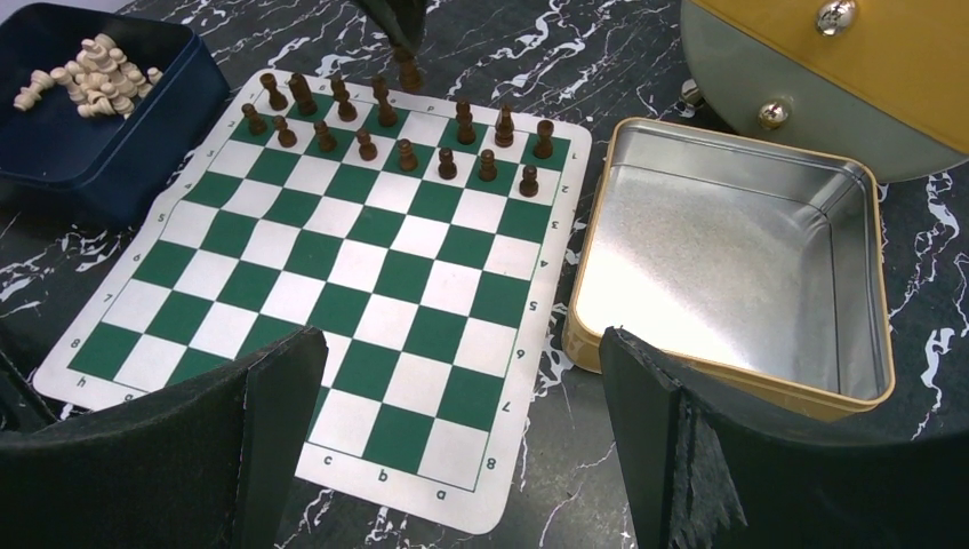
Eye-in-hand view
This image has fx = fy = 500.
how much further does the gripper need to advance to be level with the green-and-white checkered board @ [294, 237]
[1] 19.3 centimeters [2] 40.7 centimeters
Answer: 1
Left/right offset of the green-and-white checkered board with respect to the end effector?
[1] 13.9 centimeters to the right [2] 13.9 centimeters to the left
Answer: 2
